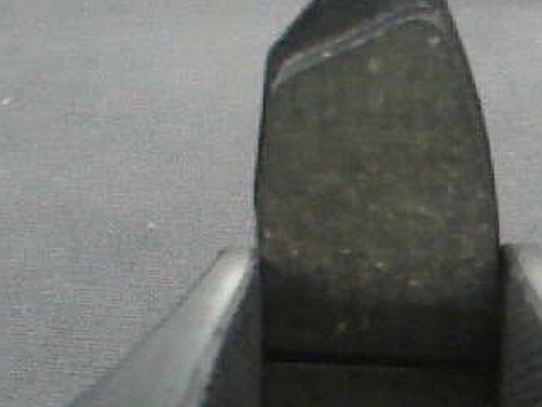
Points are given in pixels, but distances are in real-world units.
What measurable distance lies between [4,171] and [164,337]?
48.2cm

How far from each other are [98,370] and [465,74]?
13.50 inches

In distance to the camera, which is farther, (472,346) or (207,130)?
(207,130)

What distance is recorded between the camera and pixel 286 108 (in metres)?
0.121

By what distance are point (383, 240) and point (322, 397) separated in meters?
0.026

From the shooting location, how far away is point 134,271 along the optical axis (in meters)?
0.471

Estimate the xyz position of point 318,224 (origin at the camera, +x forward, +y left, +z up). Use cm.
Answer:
(12.3, -0.7, -0.3)

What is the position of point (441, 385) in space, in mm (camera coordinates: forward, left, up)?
(127, -25, -27)

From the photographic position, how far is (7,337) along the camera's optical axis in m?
0.452

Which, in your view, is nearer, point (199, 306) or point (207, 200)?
point (199, 306)

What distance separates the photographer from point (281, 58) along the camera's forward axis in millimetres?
121

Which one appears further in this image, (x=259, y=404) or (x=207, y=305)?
(x=259, y=404)

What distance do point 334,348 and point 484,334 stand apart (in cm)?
2.2

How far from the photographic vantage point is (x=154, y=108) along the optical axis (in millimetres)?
577

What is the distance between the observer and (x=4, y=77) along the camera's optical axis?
632 millimetres

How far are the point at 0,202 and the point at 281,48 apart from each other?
1.432 ft

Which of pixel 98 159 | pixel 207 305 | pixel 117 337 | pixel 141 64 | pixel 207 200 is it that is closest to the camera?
pixel 207 305

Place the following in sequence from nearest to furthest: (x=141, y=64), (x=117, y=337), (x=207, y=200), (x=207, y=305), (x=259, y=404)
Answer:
(x=207, y=305), (x=259, y=404), (x=117, y=337), (x=207, y=200), (x=141, y=64)

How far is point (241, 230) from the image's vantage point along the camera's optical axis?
1.574 ft

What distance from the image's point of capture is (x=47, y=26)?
0.681 meters

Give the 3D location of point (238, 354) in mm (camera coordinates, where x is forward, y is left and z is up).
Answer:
(103, 4, -17)

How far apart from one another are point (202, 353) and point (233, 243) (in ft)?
1.289

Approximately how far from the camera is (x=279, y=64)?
121 mm
